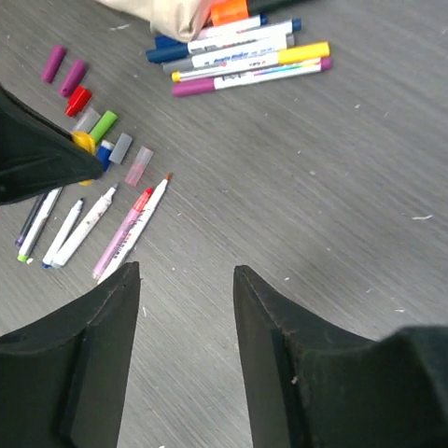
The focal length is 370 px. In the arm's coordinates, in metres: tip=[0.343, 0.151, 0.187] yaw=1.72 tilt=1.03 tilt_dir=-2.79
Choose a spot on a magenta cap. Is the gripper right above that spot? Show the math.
Magenta cap: at (197, 86)
Going straight down, the gripper lands at: (256, 273)
Offset right in the picture ≈ -0.048 m
Offset up in the picture ≈ 0.172 m
Picture right, in the arm's axes = (cos(yaw), sin(yaw)) = (cos(1.72), sin(1.72)) = (-0.149, 0.989)
Picture up, in the arm's axes = (-sin(yaw), cos(yaw)) = (-0.989, -0.149)
Move = offset right * picture right + offset up * picture up = -0.048 * (-0.149, 0.989) + 0.172 * (-0.989, -0.149) = (-0.163, -0.073) m
New position = tip + move = (0.343, 0.151) + (-0.163, -0.073) = (0.180, 0.078) m
Distance to move = sqrt((-0.163)^2 + (-0.073)^2) = 0.179 m
Lined up (within 0.02 m)? 0.179 >= 0.02, so no
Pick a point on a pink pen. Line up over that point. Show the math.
Pink pen: at (128, 223)
Going straight down, the gripper lands at: (256, 273)
Offset right in the picture ≈ -0.122 m
Offset up in the picture ≈ 0.049 m
Picture right, in the arm's axes = (cos(yaw), sin(yaw)) = (cos(1.72), sin(1.72)) = (-0.149, 0.989)
Picture up, in the arm's axes = (-sin(yaw), cos(yaw)) = (-0.989, -0.149)
Move = offset right * picture right + offset up * picture up = -0.122 * (-0.149, 0.989) + 0.049 * (-0.989, -0.149) = (-0.030, -0.128) m
New position = tip + move = (0.343, 0.151) + (-0.030, -0.128) = (0.313, 0.023) m
Distance to move = sqrt((-0.030)^2 + (-0.128)^2) = 0.131 m
Lined up before moving (within 0.02 m)? 0.131 >= 0.02, so no
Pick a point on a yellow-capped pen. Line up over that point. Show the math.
Yellow-capped pen: at (317, 50)
Going straight down, the gripper lands at: (256, 273)
Offset right in the picture ≈ 0.059 m
Offset up in the picture ≈ 0.182 m
Picture right, in the arm's axes = (cos(yaw), sin(yaw)) = (cos(1.72), sin(1.72)) = (-0.149, 0.989)
Picture up, in the arm's axes = (-sin(yaw), cos(yaw)) = (-0.989, -0.149)
Move = offset right * picture right + offset up * picture up = 0.059 * (-0.149, 0.989) + 0.182 * (-0.989, -0.149) = (-0.189, 0.031) m
New position = tip + move = (0.343, 0.151) + (-0.189, 0.031) = (0.154, 0.182) m
Distance to move = sqrt((-0.189)^2 + 0.031^2) = 0.192 m
Lined up before moving (within 0.02 m)? 0.192 >= 0.02, so no
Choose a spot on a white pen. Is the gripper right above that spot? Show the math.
White pen: at (75, 214)
Going straight down, the gripper lands at: (256, 273)
Offset right in the picture ≈ -0.186 m
Offset up in the picture ≈ 0.061 m
Picture right, in the arm's axes = (cos(yaw), sin(yaw)) = (cos(1.72), sin(1.72)) = (-0.149, 0.989)
Picture up, in the arm's axes = (-sin(yaw), cos(yaw)) = (-0.989, -0.149)
Move = offset right * picture right + offset up * picture up = -0.186 * (-0.149, 0.989) + 0.061 * (-0.989, -0.149) = (-0.033, -0.193) m
New position = tip + move = (0.343, 0.151) + (-0.033, -0.193) = (0.310, -0.042) m
Distance to move = sqrt((-0.033)^2 + (-0.193)^2) = 0.196 m
Lined up (within 0.02 m)? 0.196 >= 0.02, so no
